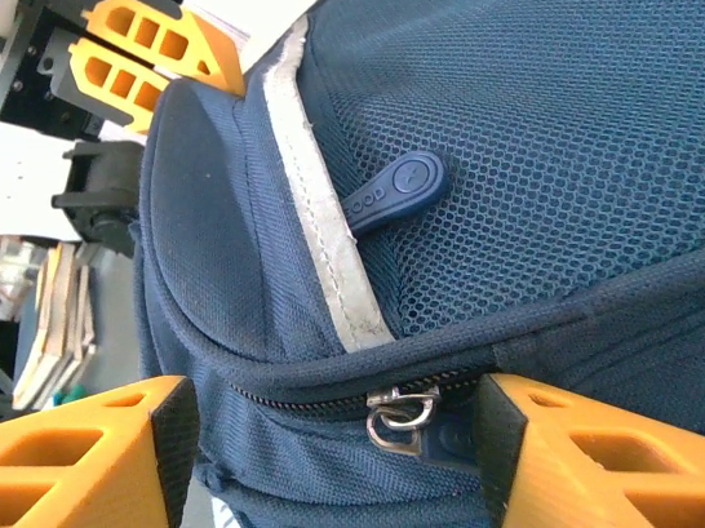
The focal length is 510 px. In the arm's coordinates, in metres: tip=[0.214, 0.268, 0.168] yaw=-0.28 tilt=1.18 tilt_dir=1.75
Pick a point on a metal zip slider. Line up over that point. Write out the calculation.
Metal zip slider: at (403, 412)
Where the gripper would land: (355, 410)
Gap right in the image ≈ 0.005 m
Gap up in the image ≈ 0.000 m
Image right, in the arm's axes = (cos(yaw), sin(yaw)) = (cos(-0.28), sin(-0.28)) = (0.961, -0.276)
Image up, in the arm's axes = (-sin(yaw), cos(yaw)) = (0.276, 0.961)
Move = gap right × image right + gap up × image up = 0.005 × (0.961, -0.276) + 0.000 × (0.276, 0.961) = (0.005, -0.001) m
Target = tip + move = (0.214, 0.268) + (0.005, -0.001) = (0.219, 0.267) m
Length of the move = √(0.005² + (-0.001)²) = 0.005 m
Lined up to begin with (within 0.02 m)? 0.005 < 0.02, so yes
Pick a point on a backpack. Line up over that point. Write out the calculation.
Backpack: at (558, 266)
Where the gripper would land: (355, 410)
Gap right in the image ≈ 0.037 m
Gap up in the image ≈ 0.024 m
Image right, in the arm's axes = (cos(yaw), sin(yaw)) = (cos(-0.28), sin(-0.28)) = (0.961, -0.276)
Image up, in the arm's axes = (-sin(yaw), cos(yaw)) = (0.276, 0.961)
Move = gap right × image right + gap up × image up = 0.037 × (0.961, -0.276) + 0.024 × (0.276, 0.961) = (0.042, 0.013) m
Target = tip + move = (0.214, 0.268) + (0.042, 0.013) = (0.256, 0.281) m
Length of the move = √(0.042² + 0.013²) = 0.044 m
Lined up to begin with (within 0.02 m)? 0.044 ≥ 0.02, so no
